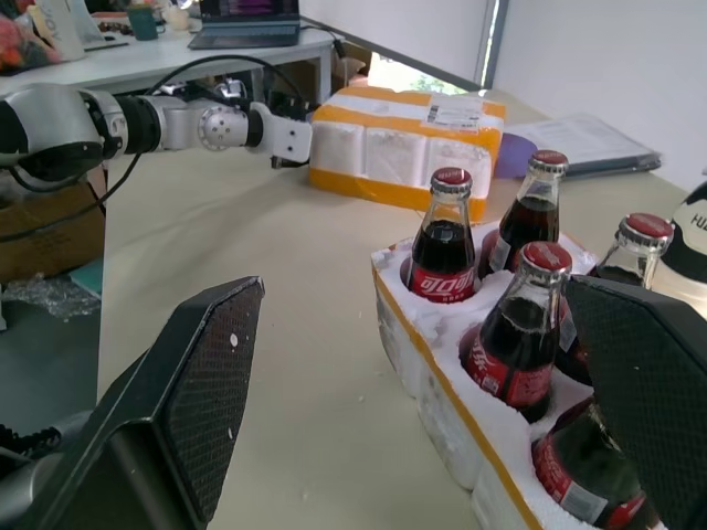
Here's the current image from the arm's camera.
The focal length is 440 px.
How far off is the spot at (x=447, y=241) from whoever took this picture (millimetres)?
308mm
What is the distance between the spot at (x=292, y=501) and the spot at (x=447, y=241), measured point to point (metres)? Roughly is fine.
0.21m
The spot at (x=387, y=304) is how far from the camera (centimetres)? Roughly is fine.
34cm
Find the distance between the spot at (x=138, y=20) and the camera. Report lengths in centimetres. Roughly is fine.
137cm
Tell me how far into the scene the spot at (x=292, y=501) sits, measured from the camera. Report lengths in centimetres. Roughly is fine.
30cm
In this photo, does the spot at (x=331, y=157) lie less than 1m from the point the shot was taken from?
yes
